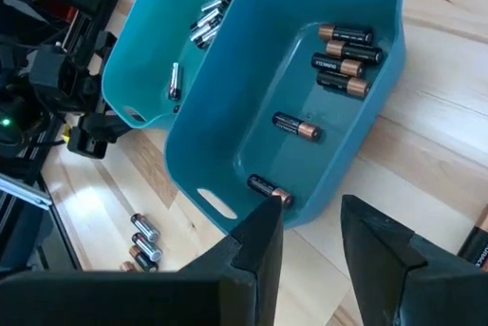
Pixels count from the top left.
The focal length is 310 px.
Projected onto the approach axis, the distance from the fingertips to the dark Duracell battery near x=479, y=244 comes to 6.0 centimeters.
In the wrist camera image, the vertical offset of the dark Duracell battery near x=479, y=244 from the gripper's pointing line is 5.9 centimeters down.
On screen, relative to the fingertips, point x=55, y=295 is lower.
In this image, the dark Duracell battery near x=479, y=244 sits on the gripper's right.
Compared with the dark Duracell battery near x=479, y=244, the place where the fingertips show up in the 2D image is higher.
